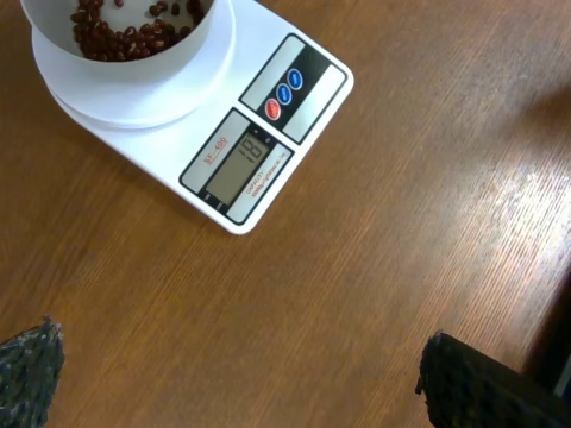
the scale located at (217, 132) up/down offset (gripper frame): Up 0.1 inches.
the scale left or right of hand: Left.
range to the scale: 10.9 inches.
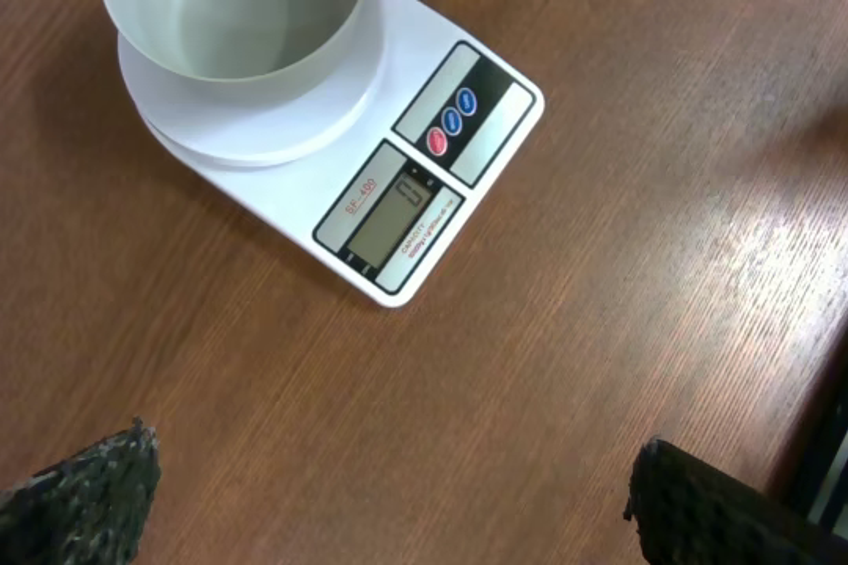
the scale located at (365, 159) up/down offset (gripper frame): Up 0.4 inches.
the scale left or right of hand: Left.
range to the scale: 10.9 inches.
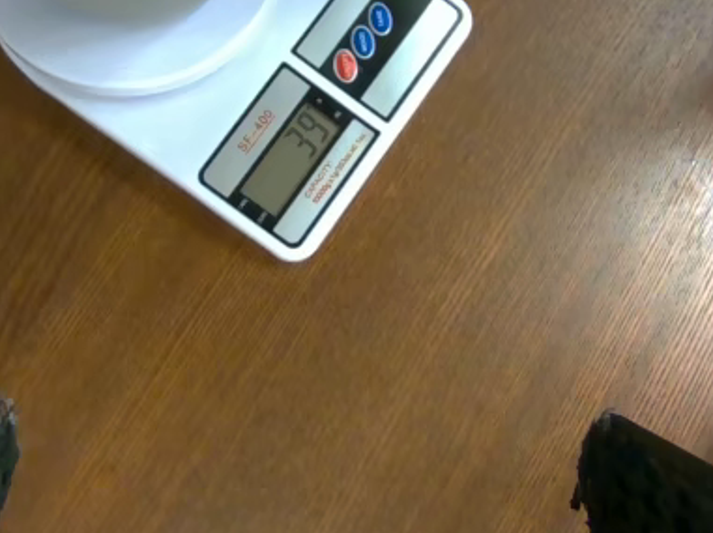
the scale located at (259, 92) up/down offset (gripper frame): Up 0.2 inches.
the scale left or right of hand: Left.
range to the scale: 11.0 inches.
